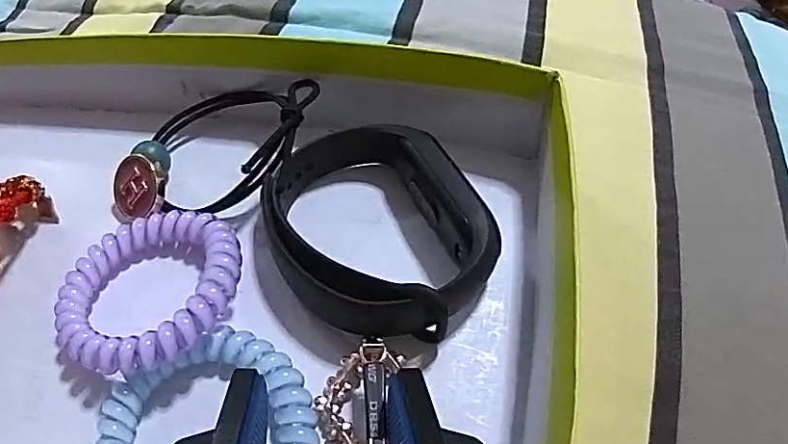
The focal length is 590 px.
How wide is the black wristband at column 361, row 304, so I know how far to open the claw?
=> 5.3 cm
